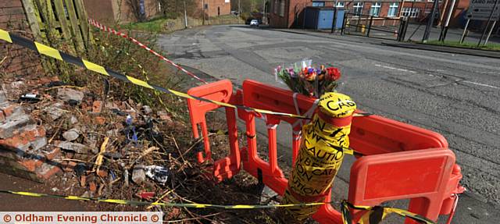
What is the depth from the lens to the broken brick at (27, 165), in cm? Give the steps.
Edges: (18, 161), (36, 167)
Actual size across the line of sight ≈ 18.8 cm
Apparent size = √((36 - 18)² + (167 - 161)²) = 19 px
Focal length ≈ 260 px
Distance from the camera = focal length × actual size / apparent size = 260 × 18.8 / 19 = 257.3 cm
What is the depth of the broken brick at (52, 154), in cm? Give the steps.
Edges: (45, 153), (61, 153)
Actual size across the line of sight ≈ 16.6 cm
Apparent size = 61 - 45 = 16 px
Distance from the camera = focal length × actual size / apparent size = 260 × 16.6 / 16 = 269.8 cm
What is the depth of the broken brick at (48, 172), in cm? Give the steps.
Edges: (39, 177), (55, 165)
Actual size across the line of sight ≈ 20.4 cm
Apparent size = √((55 - 39)² + (177 - 165)²) = 20 px
Distance from the camera = focal length × actual size / apparent size = 260 × 20.4 / 20 = 265.2 cm
